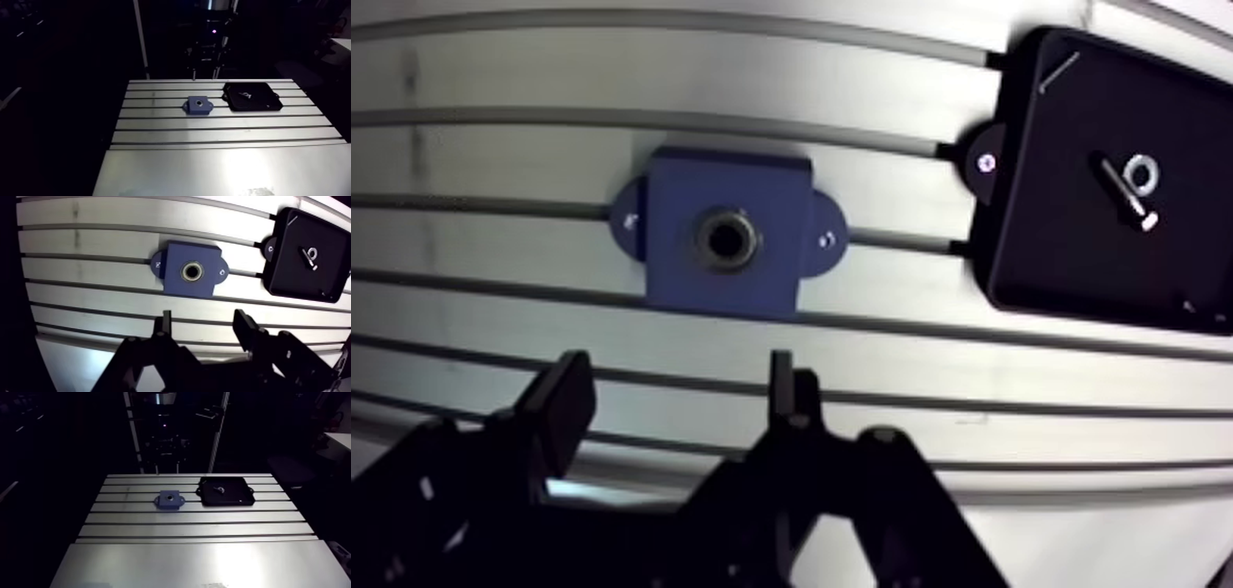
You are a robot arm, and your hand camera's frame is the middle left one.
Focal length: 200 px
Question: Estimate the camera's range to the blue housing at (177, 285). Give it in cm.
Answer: 29.1 cm

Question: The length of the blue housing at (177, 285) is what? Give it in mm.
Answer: 120 mm

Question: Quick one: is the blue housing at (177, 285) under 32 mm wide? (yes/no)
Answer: No

